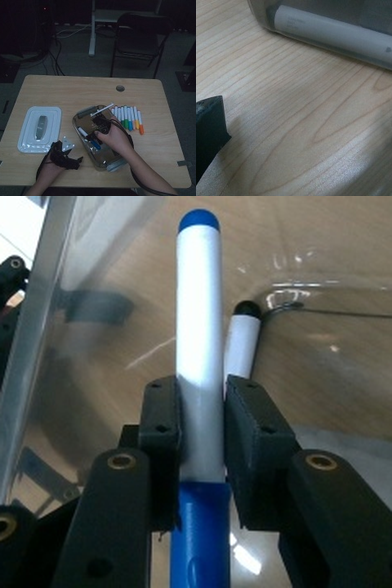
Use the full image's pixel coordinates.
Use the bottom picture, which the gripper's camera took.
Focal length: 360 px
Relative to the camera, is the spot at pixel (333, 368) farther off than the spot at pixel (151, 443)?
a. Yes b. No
a.
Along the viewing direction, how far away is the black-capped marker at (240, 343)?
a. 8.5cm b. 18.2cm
b.
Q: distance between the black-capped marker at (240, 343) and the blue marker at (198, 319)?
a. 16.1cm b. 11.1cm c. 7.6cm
c.
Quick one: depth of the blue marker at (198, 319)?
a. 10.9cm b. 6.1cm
a.
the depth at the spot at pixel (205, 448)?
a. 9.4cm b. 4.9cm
a.
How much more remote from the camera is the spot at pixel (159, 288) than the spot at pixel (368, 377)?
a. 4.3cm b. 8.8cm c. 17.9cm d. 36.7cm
a.
